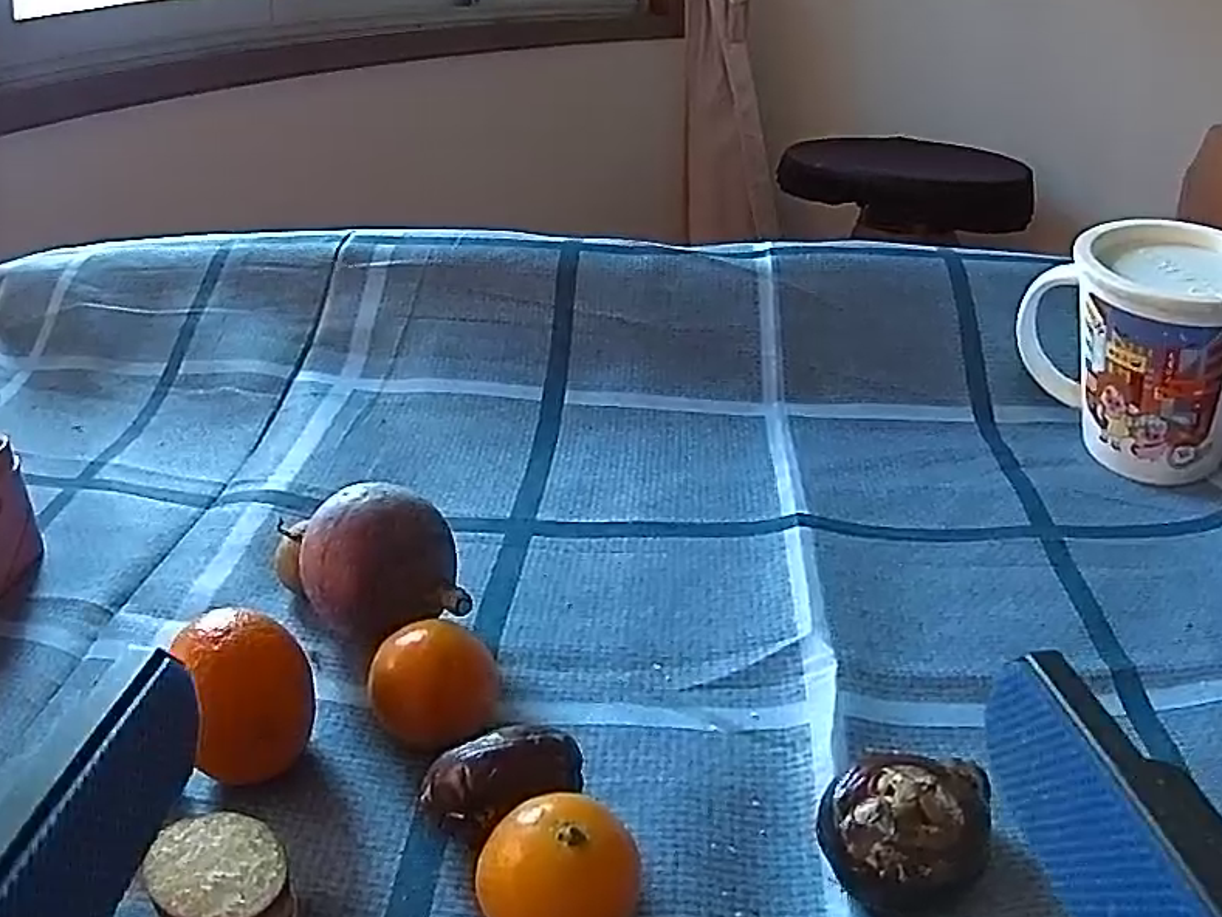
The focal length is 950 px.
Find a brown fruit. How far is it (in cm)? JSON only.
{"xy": [377, 561], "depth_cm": 27.0}
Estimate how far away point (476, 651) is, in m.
0.250
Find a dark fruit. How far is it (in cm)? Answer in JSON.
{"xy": [902, 827], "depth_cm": 18.9}
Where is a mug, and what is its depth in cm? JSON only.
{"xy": [1168, 296], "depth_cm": 32.9}
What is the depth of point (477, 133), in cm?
187.9
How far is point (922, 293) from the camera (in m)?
0.467
